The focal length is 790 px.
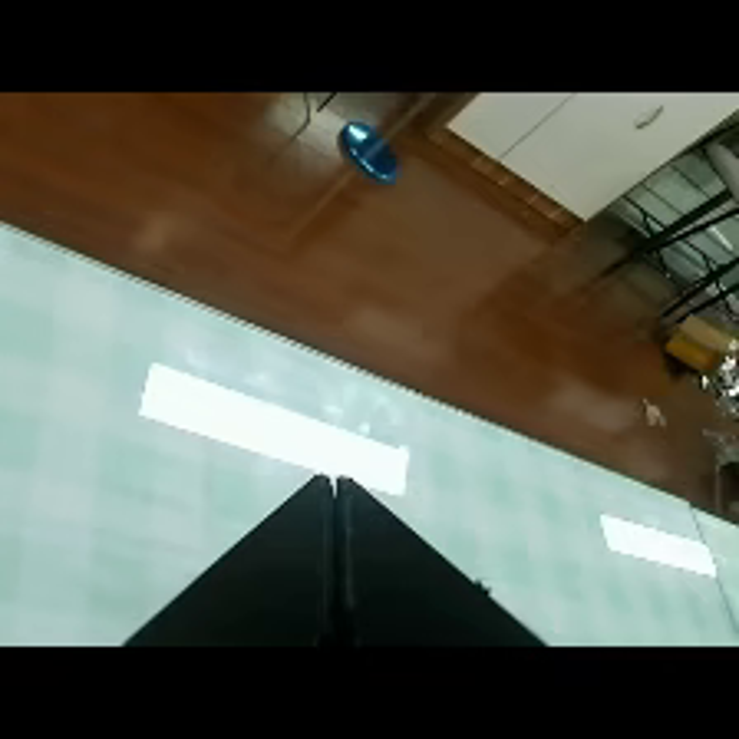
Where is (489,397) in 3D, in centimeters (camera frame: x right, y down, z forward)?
(49.5, 5.1, 269.3)

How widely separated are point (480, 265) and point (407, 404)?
98.38 inches

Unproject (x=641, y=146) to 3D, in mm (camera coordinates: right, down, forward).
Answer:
(1190, -944, 3168)

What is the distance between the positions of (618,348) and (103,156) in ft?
8.230

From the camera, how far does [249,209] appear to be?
2343 mm

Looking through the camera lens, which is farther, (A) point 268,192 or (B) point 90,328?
(A) point 268,192

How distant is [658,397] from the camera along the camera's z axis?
3650mm

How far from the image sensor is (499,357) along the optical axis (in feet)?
9.430

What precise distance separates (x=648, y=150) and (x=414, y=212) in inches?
39.79

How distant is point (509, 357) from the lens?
2.922 m

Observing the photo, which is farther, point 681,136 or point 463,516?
point 681,136

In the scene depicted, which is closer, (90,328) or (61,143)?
(90,328)

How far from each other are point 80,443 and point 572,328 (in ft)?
10.350

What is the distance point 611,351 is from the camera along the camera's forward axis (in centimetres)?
357.5

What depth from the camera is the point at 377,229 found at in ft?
9.092

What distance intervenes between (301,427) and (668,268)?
432.7cm

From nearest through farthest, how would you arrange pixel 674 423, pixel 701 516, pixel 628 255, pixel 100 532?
pixel 100 532 < pixel 701 516 < pixel 674 423 < pixel 628 255

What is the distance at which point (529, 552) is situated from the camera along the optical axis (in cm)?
75.1

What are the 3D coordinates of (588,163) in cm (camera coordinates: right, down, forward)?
(101.6, -91.2, 328.9)

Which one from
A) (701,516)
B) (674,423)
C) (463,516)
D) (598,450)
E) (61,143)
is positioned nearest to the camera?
(463,516)

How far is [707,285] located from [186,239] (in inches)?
130.70

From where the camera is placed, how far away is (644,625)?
2.689 ft

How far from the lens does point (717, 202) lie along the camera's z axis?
397.9cm
